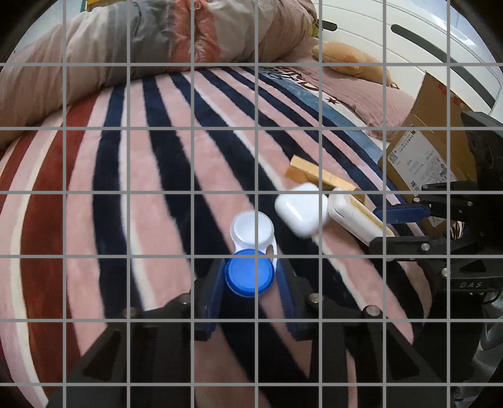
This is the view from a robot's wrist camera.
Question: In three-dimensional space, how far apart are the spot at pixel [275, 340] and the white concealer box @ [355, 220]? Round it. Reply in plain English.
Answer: A straight line from the spot at pixel [275, 340] to the white concealer box @ [355, 220] would be 11 cm long.

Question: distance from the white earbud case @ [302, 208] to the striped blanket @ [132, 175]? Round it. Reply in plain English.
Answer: The direct distance between the white earbud case @ [302, 208] and the striped blanket @ [132, 175] works out to 16 cm.

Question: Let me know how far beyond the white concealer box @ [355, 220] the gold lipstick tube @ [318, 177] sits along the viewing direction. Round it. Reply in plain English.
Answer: Compared with the white concealer box @ [355, 220], the gold lipstick tube @ [318, 177] is farther from the lens by 4 cm.

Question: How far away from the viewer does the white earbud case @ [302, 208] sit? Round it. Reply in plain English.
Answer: The camera sees the white earbud case @ [302, 208] at a depth of 15 cm.

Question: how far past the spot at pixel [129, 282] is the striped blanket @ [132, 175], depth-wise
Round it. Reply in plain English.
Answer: The striped blanket @ [132, 175] is farther from the camera than the spot at pixel [129, 282] by 5 cm.

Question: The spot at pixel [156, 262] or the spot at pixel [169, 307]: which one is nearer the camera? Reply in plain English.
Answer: Looking at the spot at pixel [156, 262] and the spot at pixel [169, 307], what sits nearer the lens is the spot at pixel [169, 307].

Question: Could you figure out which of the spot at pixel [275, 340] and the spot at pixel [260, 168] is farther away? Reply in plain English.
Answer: Ranking the spot at pixel [275, 340] and the spot at pixel [260, 168] by depth, the farther comes out as the spot at pixel [260, 168].

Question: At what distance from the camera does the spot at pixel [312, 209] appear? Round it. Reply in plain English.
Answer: Seen from the camera, the spot at pixel [312, 209] lies at a depth of 15 cm.

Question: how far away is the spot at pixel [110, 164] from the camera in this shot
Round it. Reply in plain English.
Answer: From where the picture was taken, the spot at pixel [110, 164] is about 16 cm away.

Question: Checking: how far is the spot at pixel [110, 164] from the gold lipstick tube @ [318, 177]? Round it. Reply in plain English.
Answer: The actual distance between the spot at pixel [110, 164] and the gold lipstick tube @ [318, 177] is close to 21 cm.

